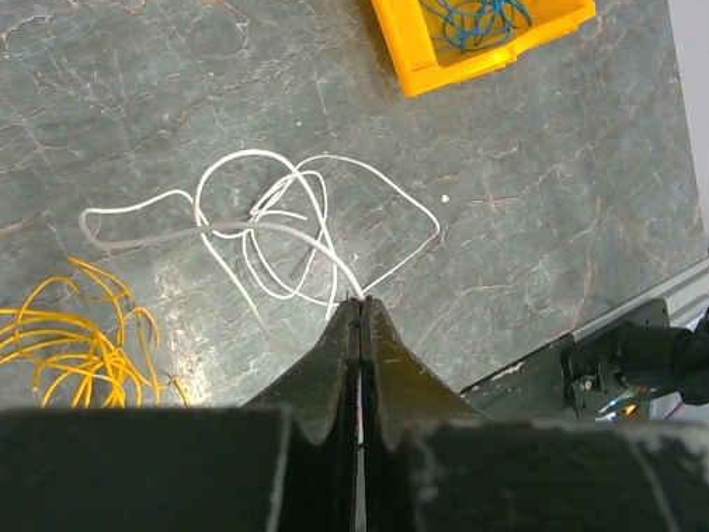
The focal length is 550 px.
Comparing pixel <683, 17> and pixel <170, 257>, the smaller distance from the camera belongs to pixel <170, 257>.
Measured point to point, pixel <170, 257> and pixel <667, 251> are 0.582 m apart.
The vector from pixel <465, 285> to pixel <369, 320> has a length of 0.326 m.
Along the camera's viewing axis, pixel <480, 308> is 0.451 m out.
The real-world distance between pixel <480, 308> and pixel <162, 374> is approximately 0.257 m.
